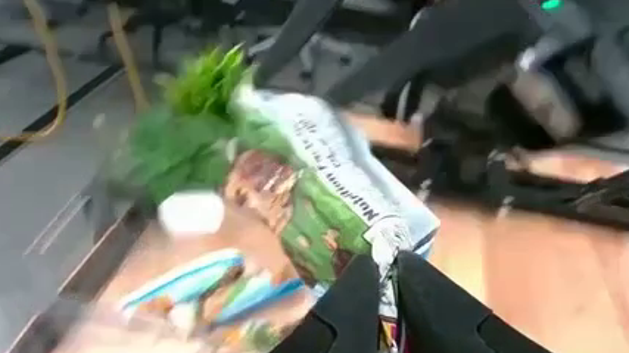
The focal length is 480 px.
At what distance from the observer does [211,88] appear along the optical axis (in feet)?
1.813

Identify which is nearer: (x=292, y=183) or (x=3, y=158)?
(x=292, y=183)

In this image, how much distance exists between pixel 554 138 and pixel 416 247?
5.01 inches

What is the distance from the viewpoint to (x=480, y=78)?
0.181 m

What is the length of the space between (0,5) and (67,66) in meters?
0.991

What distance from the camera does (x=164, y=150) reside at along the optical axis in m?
0.451

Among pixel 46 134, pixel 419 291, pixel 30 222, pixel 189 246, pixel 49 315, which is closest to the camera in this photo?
pixel 419 291

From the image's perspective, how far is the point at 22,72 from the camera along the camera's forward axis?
272.8 centimetres

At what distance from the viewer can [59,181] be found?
1951 mm

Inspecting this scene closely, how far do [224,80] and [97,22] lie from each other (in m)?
3.322

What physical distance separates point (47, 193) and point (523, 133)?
2.025 metres

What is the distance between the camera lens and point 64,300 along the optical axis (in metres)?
0.423

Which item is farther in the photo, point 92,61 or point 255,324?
point 92,61

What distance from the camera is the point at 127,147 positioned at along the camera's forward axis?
481 millimetres

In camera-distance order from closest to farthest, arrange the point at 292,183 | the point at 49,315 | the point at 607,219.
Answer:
the point at 292,183 < the point at 49,315 < the point at 607,219

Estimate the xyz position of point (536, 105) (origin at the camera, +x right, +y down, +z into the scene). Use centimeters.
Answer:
(9.5, -3.0, 20.3)

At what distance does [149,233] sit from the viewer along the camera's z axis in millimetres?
527

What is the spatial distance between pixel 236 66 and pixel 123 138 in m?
0.157

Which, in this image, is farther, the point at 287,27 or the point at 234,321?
the point at 234,321

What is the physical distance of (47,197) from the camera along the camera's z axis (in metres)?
1.867

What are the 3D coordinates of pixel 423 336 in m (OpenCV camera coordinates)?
(0.016, 0.023, 0.069)

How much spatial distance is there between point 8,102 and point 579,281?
2702 millimetres

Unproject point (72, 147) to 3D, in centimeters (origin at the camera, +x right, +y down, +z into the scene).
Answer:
(-108.5, -12.8, 215.7)
